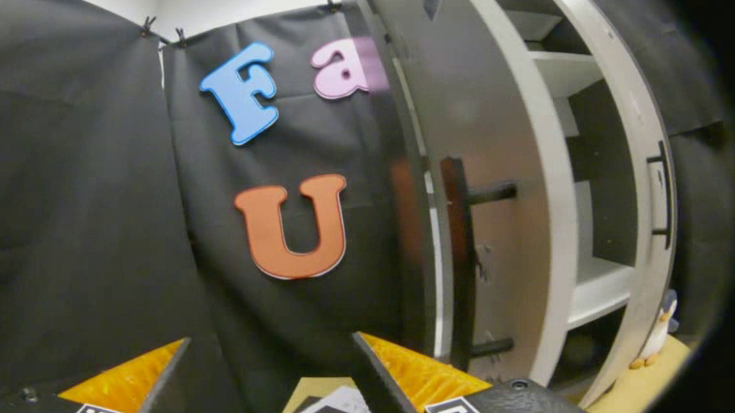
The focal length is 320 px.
camera depth of the surface at (175,314) ... 68.1 centimeters
depth at the surface at (350,111) ... 87.0 centimeters
farther of the surface at (141,370) and the surface at (419,175) ... the surface at (419,175)
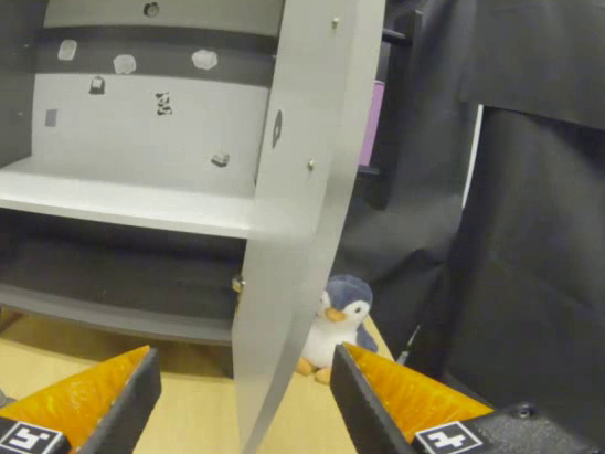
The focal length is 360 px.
camera depth of the surface at (41,187) ... 42.4 centimeters
depth at the surface at (521,212) ... 77.5 centimeters
farther of the surface at (335,246) and the surface at (78,161) ... the surface at (78,161)
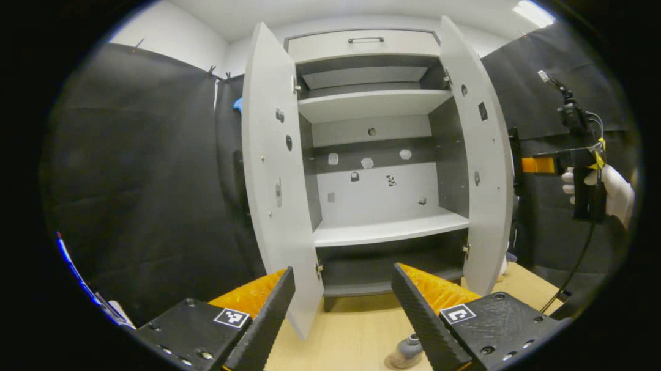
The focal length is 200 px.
camera depth of the surface at (418,91) ... 46.4 centimeters
depth at the surface at (459,136) ... 45.9 centimeters
farther of the surface at (261,252) and the surface at (374,277) ... the surface at (374,277)
